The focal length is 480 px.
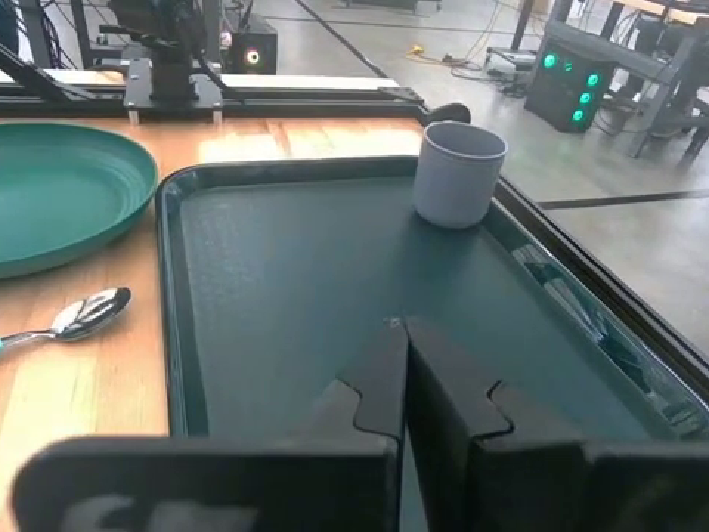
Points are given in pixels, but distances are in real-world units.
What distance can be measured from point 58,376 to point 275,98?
0.53 metres

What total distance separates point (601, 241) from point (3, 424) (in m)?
2.43

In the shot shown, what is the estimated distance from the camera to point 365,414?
6.5cm

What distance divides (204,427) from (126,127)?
18.75 inches

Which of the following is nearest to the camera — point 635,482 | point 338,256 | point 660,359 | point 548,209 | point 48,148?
point 635,482

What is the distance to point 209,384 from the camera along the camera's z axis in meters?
0.32

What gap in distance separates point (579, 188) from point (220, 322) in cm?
273.6

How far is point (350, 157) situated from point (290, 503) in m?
0.56

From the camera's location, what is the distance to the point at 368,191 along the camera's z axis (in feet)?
1.82

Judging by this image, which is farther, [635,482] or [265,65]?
[265,65]

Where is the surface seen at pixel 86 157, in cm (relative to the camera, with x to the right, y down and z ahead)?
(-29.6, -12.0, 52.0)

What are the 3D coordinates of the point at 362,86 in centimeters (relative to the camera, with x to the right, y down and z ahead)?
(1.4, -31.3, 82.0)

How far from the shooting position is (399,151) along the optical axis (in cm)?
66.1

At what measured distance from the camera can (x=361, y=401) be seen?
6.9 cm

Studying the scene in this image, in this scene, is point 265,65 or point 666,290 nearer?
point 666,290

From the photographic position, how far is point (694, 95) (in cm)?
324.5

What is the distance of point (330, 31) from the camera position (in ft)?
13.40

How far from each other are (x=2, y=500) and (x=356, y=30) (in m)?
5.02

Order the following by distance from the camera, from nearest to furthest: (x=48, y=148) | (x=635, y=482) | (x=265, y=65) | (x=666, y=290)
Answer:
(x=635, y=482) < (x=48, y=148) < (x=666, y=290) < (x=265, y=65)

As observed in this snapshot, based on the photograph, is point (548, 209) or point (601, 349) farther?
point (548, 209)

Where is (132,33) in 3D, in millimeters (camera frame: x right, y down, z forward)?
(-278, -291, 588)

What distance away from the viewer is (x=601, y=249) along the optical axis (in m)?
2.21

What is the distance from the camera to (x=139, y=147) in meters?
0.51
